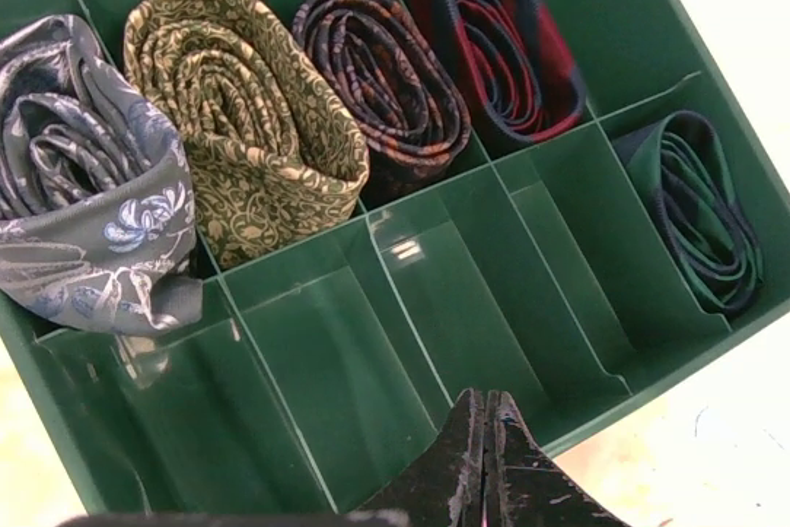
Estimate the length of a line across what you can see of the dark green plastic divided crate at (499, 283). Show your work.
Real size: about 29.8 cm
Opposite edges: (70, 474), (740, 110)
Size in the image = sqrt((740 - 70)^2 + (474 - 110)^2) = 762 px
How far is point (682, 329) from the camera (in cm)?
29.8
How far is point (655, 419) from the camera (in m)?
0.343
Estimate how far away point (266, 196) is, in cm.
22.8
